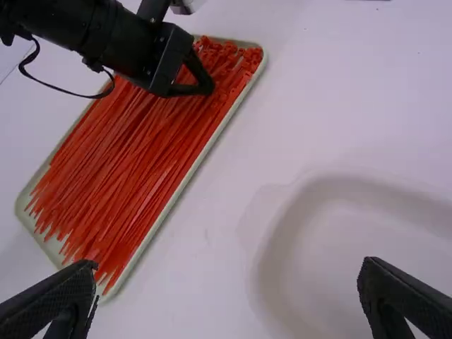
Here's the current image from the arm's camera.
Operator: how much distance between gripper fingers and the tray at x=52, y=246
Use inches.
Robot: 14.2 inches
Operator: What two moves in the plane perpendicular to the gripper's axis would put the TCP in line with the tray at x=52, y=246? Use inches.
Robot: 9.2 inches to the left; 6.9 inches down
